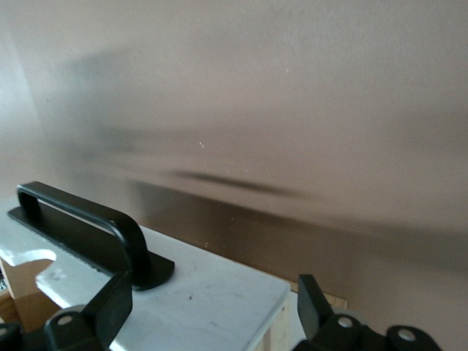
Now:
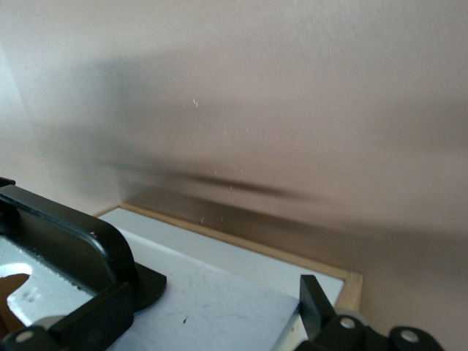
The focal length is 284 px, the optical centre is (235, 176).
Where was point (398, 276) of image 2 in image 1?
[376, 303]
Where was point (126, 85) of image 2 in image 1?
[140, 125]
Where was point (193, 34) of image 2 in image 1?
[200, 89]
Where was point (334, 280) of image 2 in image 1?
hidden
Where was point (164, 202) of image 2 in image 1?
[171, 227]
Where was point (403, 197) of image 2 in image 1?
[377, 237]
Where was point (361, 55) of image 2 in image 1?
[340, 121]
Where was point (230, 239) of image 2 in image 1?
hidden
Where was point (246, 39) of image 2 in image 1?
[245, 98]
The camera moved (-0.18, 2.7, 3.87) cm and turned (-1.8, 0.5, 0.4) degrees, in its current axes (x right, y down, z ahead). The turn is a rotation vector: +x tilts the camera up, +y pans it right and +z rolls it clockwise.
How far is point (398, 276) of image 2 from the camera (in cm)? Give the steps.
Match in image 1: (376, 303)
Lens distortion: small
Without the rotation = (376, 303) rotated by (1.8, -0.5, -0.4) degrees = (372, 291)
Shift in x = 372 - 398 = -26 px
Pixels from centre = 372 - 235 = 137 px
Depth = (focal length · move right - pixels from centre · move ahead) / shift = (284 · (-0.18) - 137 · 3.87) / (-26) = (-51.12 - 530.19) / (-26) = -581.31 / (-26) = 22.4 cm
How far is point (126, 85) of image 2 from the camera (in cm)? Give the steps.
Match in image 1: (140, 125)
Lens distortion: small
Without the rotation = (140, 125) rotated by (1.8, -0.5, -0.4) degrees = (136, 116)
Shift in y = 116 - 85 = 31 px
Pixels from centre = 116 - 176 = -60 px
Depth = (focal length · move down - pixels from centre · move ahead) / shift = (284 · 2.7 - (-60) · 3.87) / 31 = (766.8 - (-232.2)) / 31 = 999 / 31 = 32.2 cm
